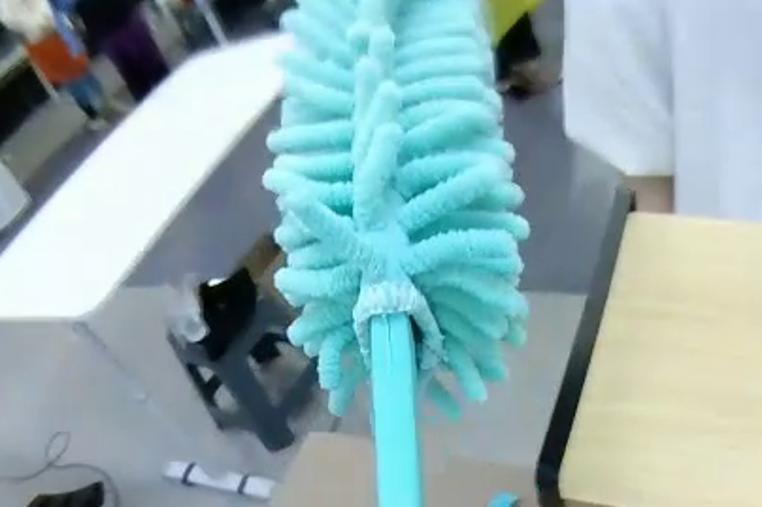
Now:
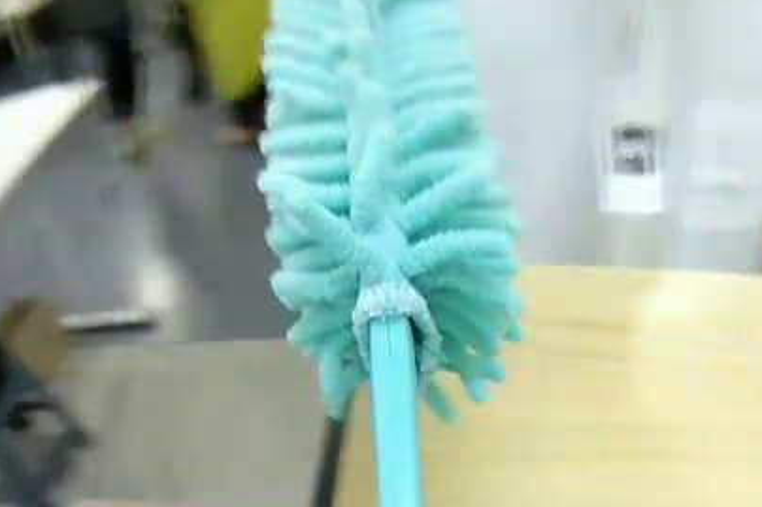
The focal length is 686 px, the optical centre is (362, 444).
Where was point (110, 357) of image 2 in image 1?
hidden
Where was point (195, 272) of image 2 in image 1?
hidden
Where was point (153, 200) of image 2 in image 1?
hidden
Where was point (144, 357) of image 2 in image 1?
hidden
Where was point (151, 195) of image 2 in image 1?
hidden
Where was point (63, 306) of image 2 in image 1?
hidden
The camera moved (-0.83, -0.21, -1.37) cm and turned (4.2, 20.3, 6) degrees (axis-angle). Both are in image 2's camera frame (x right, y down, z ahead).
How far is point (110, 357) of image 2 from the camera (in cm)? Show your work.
In image 1: hidden, so can't triangulate
Estimated depth ≈ 227.2 cm
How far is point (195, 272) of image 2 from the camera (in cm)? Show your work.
In image 1: hidden, so can't triangulate
Estimated depth ≈ 247.9 cm
